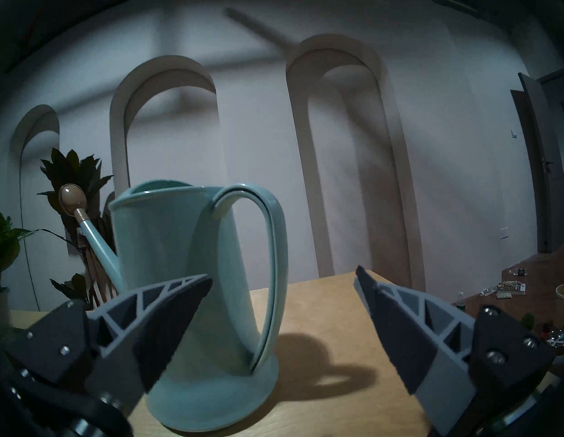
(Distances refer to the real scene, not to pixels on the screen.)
Input: Measure the spot at x=330, y=56 to the spot at x=266, y=27, straight line.
Output: Around 0.57 m
Input: Is the spot at x=155, y=69 more than 1 m from where the picture was taken? Write 1 for yes and 0 for no.
Output: 1
Input: Estimate the camera's range to the spot at x=338, y=106.
Output: Around 1.67 m
Input: How much distance separates the camera from the spot at x=285, y=105?
Output: Around 1.45 m
Input: Which is closest to the camera between the spot at x=377, y=92 and the spot at x=266, y=27?
Output: The spot at x=266, y=27
Input: Need depth of the spot at x=91, y=104 from the camera.
Output: Around 1.36 m
